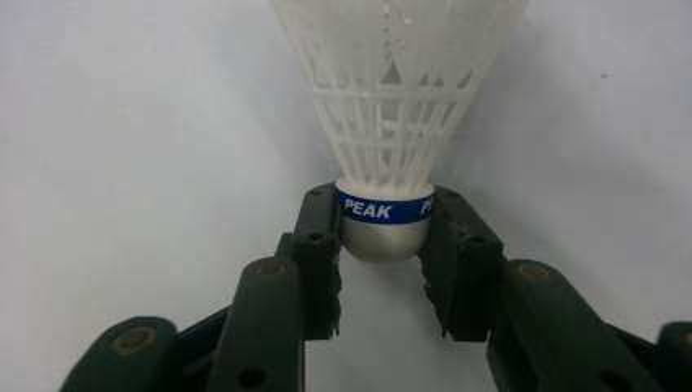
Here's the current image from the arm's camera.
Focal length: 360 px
Can you tell how far pixel (146, 97) is from the camera? Tell me briefly.

Depth: 0.119 m.

Can you tell how far the white plastic shuttlecock at (389, 106) is from the camera? Tell me briefly.

Depth: 0.063 m.

Can you tell how far pixel (678, 237) is from the camera? Tell me briefly.

Depth: 0.122 m.

Can you tell how far pixel (18, 278) is from the camera? Tell me briefly.

Depth: 0.124 m.

